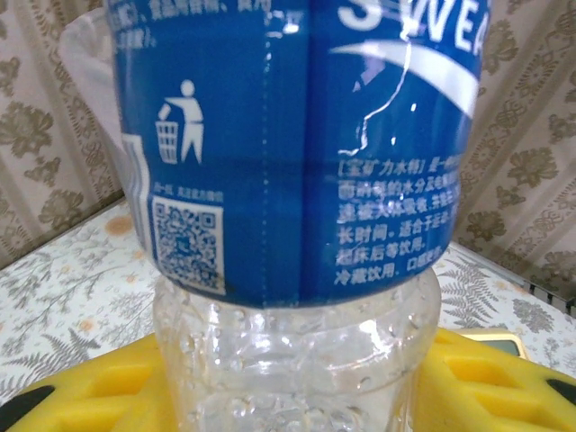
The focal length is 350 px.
the spot at pixel column 334, row 355 camera depth (centimeters): 6.6
the spot at pixel column 553, row 324 camera depth (centimeters): 53.4
the spot at pixel column 182, row 389 camera depth (centimeters): 6.8
